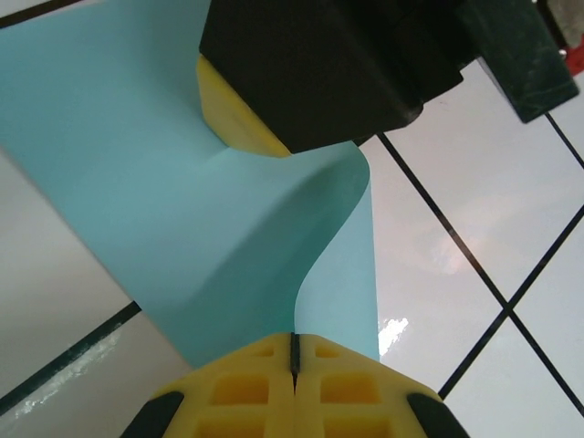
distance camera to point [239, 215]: 0.131m
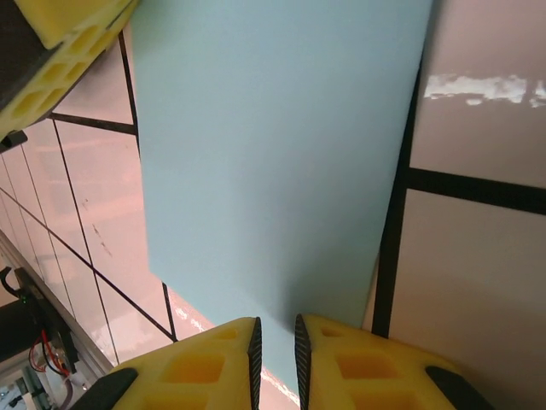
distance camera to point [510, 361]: 0.059m
